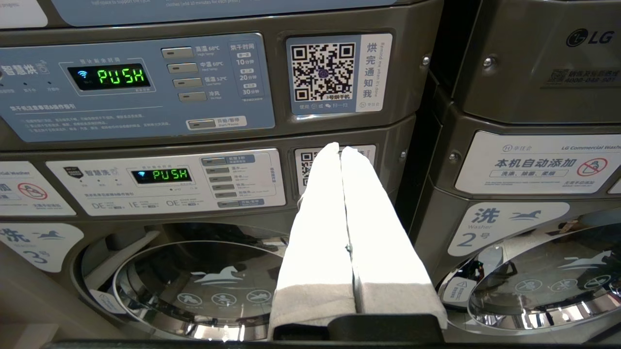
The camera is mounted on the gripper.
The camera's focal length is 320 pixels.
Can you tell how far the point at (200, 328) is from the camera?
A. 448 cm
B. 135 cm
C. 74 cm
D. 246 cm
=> C.
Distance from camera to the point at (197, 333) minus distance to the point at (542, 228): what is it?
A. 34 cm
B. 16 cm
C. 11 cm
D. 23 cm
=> D.
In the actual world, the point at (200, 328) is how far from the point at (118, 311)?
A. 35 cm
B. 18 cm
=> B.
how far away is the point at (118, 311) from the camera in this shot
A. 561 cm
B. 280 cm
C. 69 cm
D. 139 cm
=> C.
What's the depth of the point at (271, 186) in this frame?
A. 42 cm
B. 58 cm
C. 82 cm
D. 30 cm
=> A.
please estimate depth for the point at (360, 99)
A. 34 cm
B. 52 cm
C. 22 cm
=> A.
